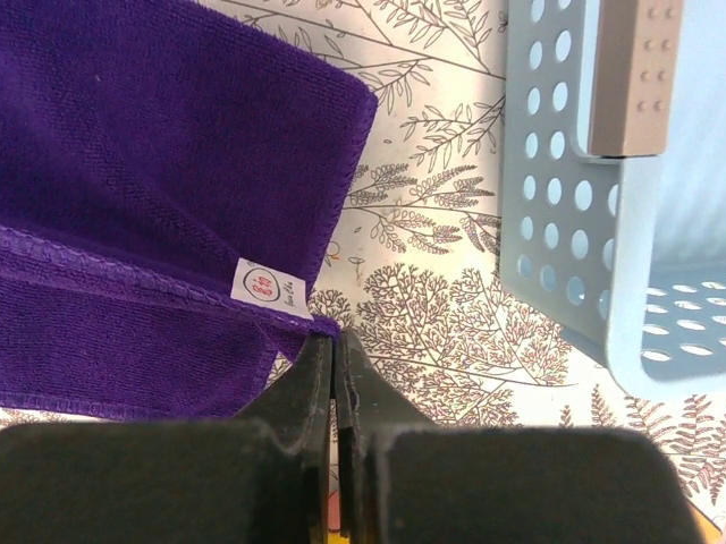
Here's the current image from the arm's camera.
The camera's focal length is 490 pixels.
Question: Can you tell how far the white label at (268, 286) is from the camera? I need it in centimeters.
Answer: Roughly 15.8 cm.

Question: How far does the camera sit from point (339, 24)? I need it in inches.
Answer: Depth: 6.8 in.

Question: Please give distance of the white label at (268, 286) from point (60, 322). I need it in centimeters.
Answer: 7.8 cm

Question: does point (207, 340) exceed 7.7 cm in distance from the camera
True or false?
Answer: true

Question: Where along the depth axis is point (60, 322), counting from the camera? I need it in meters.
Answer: Roughly 0.167 m.

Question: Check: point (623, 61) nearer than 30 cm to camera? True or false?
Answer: true

